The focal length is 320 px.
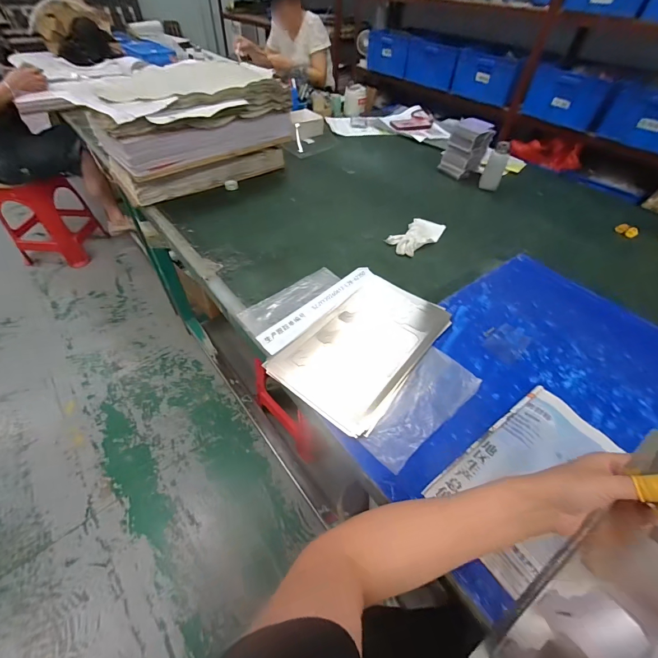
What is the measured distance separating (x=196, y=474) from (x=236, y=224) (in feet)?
2.923

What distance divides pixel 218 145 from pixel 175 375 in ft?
3.182

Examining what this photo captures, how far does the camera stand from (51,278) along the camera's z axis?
5.827 feet

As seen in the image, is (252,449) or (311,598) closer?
(311,598)

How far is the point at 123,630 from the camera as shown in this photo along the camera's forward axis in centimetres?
86.9

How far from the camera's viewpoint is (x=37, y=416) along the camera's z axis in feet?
4.199

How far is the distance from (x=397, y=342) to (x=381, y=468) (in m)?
0.211

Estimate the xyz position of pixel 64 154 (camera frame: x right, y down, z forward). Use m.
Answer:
(-1.396, -0.920, 1.684)

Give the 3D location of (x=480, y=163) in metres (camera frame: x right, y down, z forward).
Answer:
(0.484, -0.531, 1.022)

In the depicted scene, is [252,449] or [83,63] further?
[83,63]

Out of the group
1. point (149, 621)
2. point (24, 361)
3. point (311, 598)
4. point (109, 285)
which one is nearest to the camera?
point (311, 598)

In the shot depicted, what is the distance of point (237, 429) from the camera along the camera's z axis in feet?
4.115

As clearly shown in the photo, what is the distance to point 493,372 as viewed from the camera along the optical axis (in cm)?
53.8

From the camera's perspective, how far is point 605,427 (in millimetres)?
479

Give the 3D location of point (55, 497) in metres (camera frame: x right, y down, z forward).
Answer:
(-0.929, 0.575, 1.084)

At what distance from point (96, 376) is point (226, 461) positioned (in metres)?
0.732

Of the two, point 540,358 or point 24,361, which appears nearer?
point 540,358

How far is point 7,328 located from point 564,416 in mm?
2208

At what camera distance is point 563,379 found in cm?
53.5

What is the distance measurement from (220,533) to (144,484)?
12.92 inches

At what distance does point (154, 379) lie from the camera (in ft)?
4.563

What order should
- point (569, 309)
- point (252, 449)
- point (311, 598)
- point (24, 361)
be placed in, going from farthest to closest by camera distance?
point (24, 361) → point (252, 449) → point (569, 309) → point (311, 598)

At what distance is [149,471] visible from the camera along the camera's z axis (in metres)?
1.144
